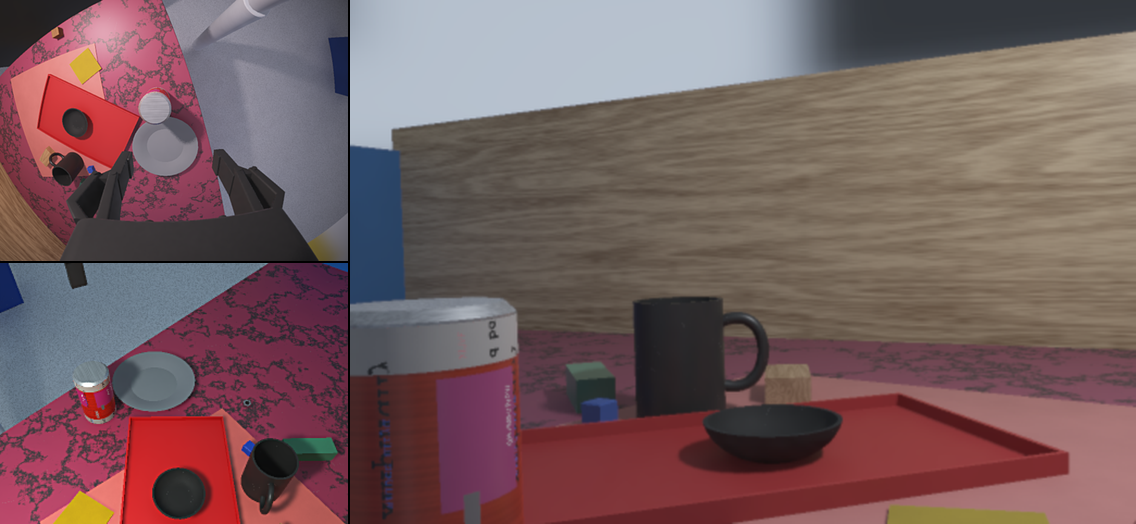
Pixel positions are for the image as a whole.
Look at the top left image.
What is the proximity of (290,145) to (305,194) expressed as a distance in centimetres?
112.4

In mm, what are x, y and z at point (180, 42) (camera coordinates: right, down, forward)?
(57, -694, 1198)

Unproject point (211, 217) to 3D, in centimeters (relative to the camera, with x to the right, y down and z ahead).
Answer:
(15.5, 35.0, 61.0)

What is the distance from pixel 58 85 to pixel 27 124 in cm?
21.4

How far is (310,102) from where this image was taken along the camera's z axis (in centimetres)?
141.5

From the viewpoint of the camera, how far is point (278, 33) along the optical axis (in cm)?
117.3

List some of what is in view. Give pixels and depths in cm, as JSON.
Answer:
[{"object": "can", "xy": [155, 106], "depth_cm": 32.5}, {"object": "tray", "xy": [99, 115], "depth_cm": 44.2}, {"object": "block", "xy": [91, 169], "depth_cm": 48.3}, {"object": "mug", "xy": [68, 164], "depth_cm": 41.9}, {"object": "plate", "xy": [165, 146], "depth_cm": 48.6}, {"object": "bowl", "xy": [74, 122], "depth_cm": 44.0}]

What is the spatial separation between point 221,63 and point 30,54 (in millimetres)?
1278

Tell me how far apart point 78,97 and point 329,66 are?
7.778ft

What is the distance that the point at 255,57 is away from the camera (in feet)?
4.122

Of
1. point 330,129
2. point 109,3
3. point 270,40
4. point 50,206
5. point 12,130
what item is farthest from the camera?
point 330,129

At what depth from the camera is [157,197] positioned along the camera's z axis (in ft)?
1.825

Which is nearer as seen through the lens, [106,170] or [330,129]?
[106,170]

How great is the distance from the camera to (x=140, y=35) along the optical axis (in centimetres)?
38.0

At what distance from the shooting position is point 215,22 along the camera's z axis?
1.951 ft

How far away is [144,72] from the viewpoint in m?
0.415

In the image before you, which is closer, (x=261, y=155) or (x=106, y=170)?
(x=106, y=170)

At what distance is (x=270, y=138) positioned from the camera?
5.022 feet
